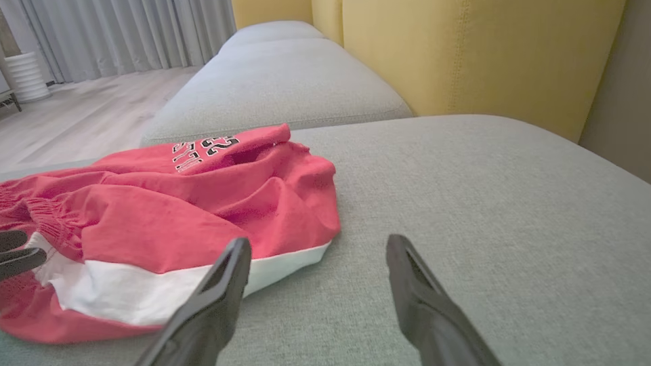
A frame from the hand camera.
1. Need the farther of the garment at pixel (318, 241) and the surface at (116, 38) from the camera.
surface at (116, 38)
2. checking depth order, the surface at (624, 3) or the surface at (317, 66) nearer the camera?
surface at (624, 3)
3. The surface at (218, 237) and the surface at (344, 64): which is further from the camera?
surface at (344, 64)
